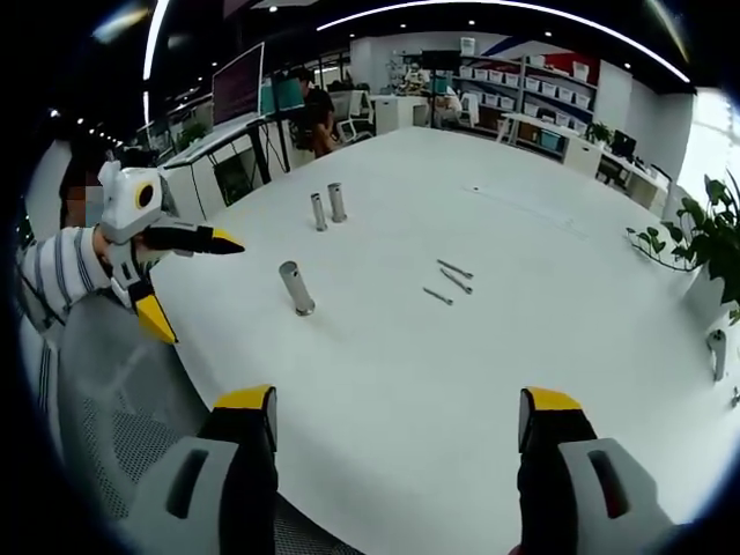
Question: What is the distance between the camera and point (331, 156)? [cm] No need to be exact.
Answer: ~68 cm

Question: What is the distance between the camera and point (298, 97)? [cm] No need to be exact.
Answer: ~136 cm

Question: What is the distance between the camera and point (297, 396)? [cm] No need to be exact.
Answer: ~20 cm

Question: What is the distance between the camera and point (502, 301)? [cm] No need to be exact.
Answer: ~27 cm

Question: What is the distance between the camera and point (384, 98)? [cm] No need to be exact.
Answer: ~274 cm

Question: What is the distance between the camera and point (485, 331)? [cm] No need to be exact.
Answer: ~25 cm

